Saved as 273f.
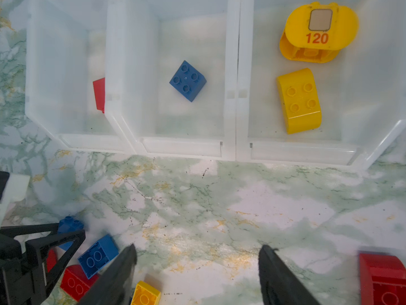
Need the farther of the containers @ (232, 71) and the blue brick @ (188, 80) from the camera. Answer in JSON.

{"result": "blue brick"}

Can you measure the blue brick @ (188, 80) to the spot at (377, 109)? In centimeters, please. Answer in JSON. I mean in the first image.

{"result_cm": 17.8}

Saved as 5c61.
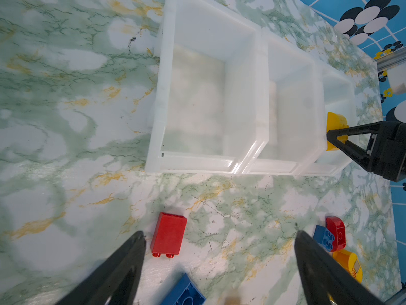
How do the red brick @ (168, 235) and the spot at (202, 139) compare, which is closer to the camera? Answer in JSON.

{"result": "red brick @ (168, 235)"}

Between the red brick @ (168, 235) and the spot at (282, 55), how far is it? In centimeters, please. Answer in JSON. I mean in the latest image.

{"result_cm": 28.0}

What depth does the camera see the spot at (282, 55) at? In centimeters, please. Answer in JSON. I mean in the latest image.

{"result_cm": 24.1}

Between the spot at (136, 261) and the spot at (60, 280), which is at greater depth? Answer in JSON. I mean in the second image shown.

{"result": "spot at (60, 280)"}

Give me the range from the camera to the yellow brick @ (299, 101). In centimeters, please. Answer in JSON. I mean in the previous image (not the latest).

{"result_cm": 20.1}

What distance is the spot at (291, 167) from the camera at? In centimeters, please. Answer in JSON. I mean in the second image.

{"result_cm": 26.9}

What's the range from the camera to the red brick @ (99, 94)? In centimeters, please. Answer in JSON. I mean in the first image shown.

{"result_cm": 25.9}

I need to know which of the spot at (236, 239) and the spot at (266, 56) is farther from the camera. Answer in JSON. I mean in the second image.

{"result": "spot at (236, 239)"}

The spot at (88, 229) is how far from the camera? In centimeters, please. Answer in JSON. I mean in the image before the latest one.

{"result_cm": 29.3}

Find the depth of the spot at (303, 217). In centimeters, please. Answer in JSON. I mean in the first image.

{"result_cm": 22.5}

